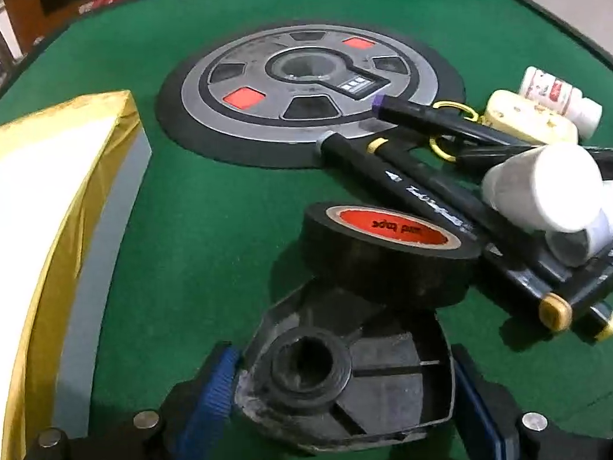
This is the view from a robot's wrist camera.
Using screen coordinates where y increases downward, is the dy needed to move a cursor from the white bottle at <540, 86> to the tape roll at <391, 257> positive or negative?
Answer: Positive.
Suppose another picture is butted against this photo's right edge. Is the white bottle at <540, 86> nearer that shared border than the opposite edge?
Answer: Yes.
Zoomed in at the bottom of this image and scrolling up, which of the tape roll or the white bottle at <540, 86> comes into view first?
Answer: The tape roll.
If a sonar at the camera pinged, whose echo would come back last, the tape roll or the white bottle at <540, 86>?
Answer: The white bottle.
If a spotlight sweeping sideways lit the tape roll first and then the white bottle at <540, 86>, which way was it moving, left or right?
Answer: Right.
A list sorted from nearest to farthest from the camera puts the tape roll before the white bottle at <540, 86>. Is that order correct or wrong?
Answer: Correct.
